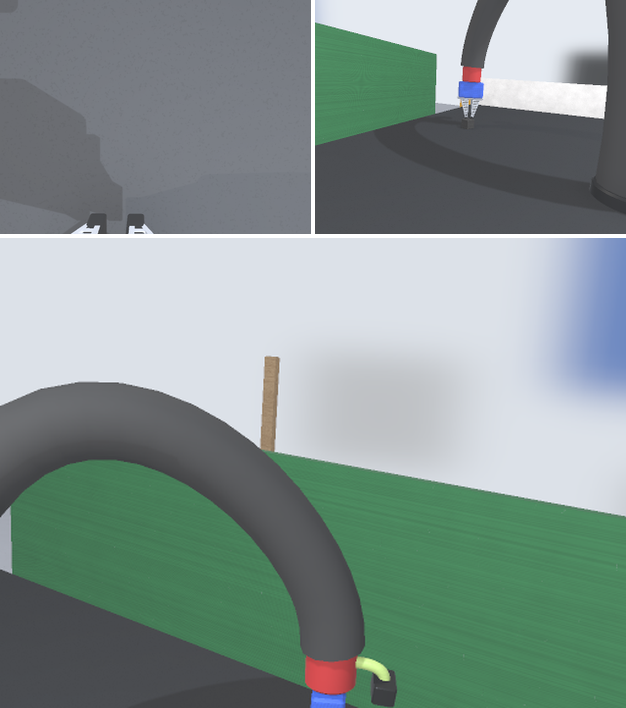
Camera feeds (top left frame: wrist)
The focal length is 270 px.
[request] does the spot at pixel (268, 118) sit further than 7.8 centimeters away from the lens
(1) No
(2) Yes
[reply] (2) Yes
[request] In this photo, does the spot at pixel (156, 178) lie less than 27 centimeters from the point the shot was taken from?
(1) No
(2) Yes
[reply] (2) Yes
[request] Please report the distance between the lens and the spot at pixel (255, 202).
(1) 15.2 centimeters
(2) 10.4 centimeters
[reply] (1) 15.2 centimeters
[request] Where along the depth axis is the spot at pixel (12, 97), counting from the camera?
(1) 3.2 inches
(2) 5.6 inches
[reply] (2) 5.6 inches
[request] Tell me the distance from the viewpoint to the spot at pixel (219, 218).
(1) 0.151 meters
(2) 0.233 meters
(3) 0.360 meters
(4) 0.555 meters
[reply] (1) 0.151 meters
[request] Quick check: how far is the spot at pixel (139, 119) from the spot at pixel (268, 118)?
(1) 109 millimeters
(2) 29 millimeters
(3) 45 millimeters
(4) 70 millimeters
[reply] (4) 70 millimeters
